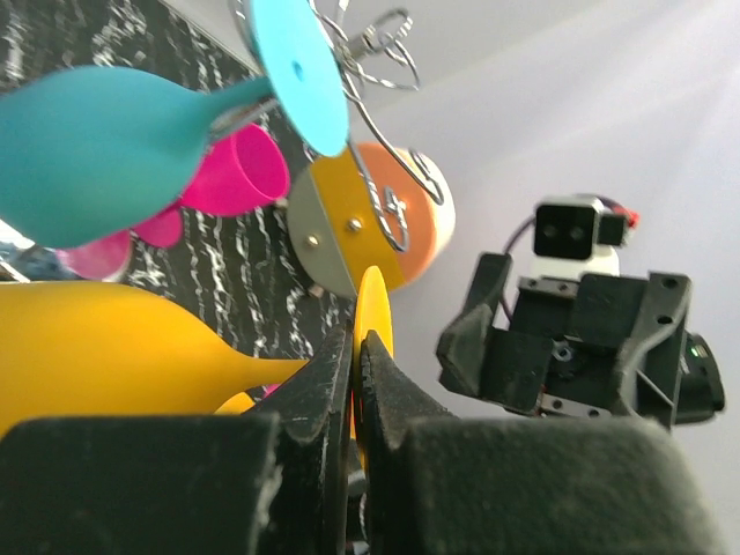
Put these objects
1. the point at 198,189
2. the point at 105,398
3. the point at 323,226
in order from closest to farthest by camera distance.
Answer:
the point at 105,398
the point at 198,189
the point at 323,226

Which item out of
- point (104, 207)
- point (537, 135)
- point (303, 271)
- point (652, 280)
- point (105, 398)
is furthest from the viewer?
point (537, 135)

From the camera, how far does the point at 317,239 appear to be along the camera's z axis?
0.706m

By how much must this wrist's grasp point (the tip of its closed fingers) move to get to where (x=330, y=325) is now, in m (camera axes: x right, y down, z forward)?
(-0.053, 0.059, 0.641)

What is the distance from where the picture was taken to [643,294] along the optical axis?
273 mm

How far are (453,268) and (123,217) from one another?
74.0 centimetres

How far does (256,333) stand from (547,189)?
1.884 ft

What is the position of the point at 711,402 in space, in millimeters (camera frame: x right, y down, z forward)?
(233, 81, 297)

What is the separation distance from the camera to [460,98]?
0.943 m

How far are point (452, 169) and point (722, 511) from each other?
71.3cm

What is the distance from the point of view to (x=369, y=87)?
38.30 inches

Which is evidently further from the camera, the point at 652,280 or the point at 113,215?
the point at 652,280

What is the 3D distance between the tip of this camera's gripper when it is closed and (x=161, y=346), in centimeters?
7.2

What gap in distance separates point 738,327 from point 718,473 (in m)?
0.216

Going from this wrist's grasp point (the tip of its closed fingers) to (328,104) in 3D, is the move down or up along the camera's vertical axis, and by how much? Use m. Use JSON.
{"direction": "up", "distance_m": 0.098}

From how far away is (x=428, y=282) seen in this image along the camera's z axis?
922 mm

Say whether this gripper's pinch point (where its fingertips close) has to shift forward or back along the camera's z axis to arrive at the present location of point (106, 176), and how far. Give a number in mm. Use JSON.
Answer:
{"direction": "forward", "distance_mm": 50}

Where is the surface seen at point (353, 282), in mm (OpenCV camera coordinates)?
(-13, 3, 704)

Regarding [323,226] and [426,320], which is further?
[426,320]

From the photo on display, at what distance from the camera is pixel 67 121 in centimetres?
19.1

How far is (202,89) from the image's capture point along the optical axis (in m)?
0.670

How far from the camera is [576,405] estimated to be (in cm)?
27.0

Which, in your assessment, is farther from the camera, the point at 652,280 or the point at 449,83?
the point at 449,83

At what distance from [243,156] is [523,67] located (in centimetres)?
66.2

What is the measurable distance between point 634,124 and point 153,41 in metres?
0.761

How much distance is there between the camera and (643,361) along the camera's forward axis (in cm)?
24.4

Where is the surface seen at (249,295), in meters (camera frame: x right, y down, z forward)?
(-0.156, 0.021, 0.628)
